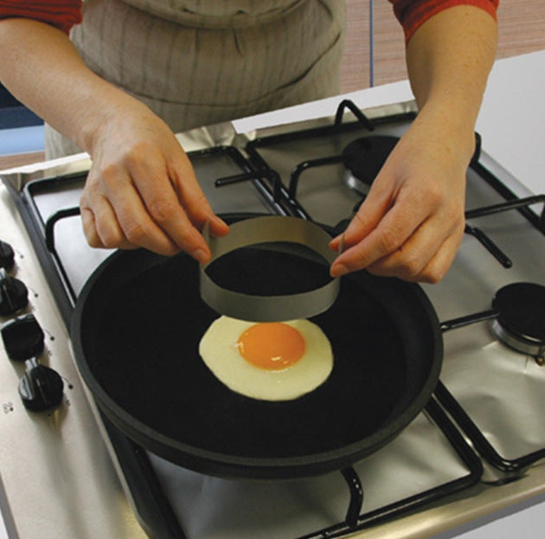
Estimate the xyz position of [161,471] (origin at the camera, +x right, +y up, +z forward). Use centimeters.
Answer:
(-10, -18, 60)

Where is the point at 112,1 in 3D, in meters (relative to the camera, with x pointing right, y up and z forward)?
(-0.23, 0.38, 0.96)

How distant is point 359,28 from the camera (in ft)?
6.51

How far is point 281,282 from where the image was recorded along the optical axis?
2.46ft

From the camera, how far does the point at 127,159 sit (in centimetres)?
63

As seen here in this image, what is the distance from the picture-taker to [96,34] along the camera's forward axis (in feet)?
3.32

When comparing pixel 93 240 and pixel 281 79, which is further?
pixel 281 79

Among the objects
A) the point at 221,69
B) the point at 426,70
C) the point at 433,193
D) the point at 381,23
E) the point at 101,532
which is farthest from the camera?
the point at 381,23

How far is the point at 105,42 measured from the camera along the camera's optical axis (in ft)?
3.31

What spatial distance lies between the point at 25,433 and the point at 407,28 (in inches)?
27.6

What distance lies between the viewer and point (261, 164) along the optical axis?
95cm

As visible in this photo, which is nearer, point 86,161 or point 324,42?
point 86,161

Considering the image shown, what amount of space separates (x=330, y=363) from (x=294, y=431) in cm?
10

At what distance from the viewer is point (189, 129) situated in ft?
3.66

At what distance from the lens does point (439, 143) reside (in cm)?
71

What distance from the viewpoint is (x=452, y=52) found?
2.72 feet

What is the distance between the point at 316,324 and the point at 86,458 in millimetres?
263

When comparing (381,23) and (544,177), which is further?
(381,23)

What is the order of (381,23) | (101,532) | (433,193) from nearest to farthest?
(101,532) → (433,193) → (381,23)

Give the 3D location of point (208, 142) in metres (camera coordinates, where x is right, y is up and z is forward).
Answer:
(-0.10, 0.19, 1.01)

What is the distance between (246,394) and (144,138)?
260 millimetres

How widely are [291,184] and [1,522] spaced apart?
1.70 feet

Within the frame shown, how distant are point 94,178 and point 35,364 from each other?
18 cm
